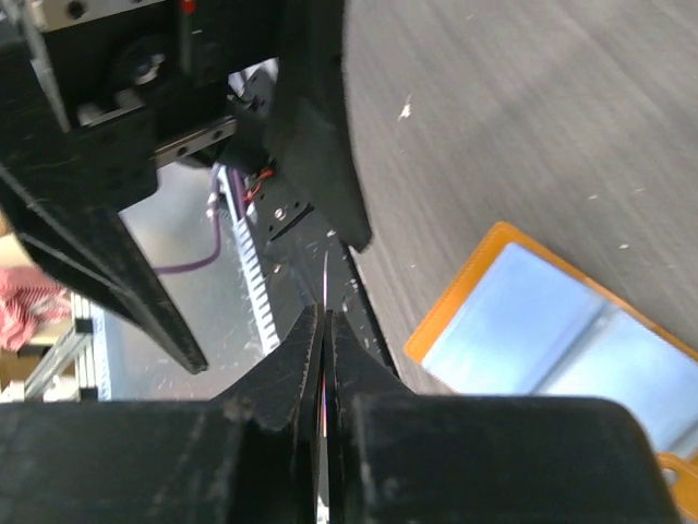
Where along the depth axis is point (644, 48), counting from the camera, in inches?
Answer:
~11.0 inches
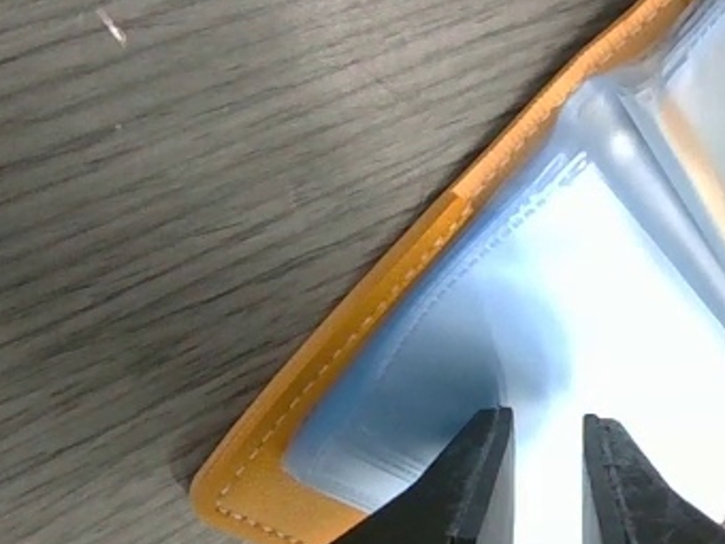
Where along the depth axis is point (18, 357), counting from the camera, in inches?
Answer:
~4.6 inches
